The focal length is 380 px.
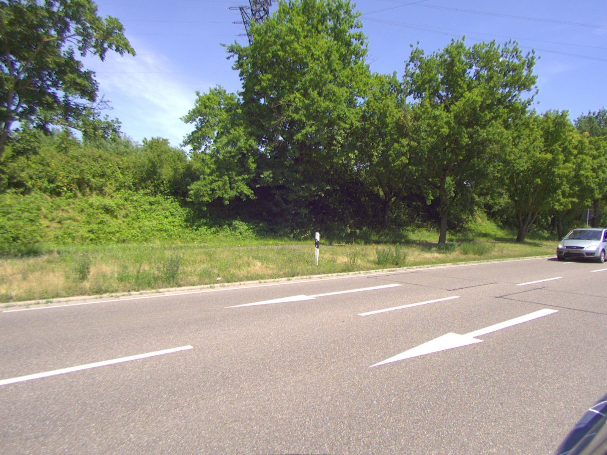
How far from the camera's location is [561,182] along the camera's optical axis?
24592 mm

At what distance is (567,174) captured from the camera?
27665mm

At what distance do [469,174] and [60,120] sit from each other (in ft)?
56.9

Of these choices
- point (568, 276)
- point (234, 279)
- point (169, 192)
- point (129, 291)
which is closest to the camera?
point (129, 291)

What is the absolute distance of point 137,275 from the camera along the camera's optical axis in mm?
8613

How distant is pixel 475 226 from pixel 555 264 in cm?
2720

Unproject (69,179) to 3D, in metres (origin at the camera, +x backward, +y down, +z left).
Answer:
(-18.95, -2.36, 11.91)

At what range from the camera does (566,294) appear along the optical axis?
27.8 ft

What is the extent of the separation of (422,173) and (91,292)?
16.8 m

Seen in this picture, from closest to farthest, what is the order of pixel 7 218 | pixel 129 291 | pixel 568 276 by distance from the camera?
pixel 129 291, pixel 568 276, pixel 7 218

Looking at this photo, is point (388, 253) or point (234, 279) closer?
point (234, 279)

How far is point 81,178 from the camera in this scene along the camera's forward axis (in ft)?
63.8

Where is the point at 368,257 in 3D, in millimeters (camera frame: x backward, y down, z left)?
(-14739, 1129, -2513)

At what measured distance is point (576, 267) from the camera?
14401mm

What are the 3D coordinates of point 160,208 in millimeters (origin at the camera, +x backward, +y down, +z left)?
(-20868, -1021, 7985)

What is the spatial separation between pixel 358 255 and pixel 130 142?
1828 cm

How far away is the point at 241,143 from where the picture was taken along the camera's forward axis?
19427 mm

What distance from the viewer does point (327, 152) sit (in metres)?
23.1

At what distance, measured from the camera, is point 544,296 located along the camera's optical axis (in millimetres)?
8321

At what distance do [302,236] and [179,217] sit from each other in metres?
7.08

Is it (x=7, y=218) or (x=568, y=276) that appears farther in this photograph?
(x=7, y=218)

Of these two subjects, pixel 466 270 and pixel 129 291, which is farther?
pixel 466 270

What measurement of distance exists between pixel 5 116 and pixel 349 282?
915 centimetres
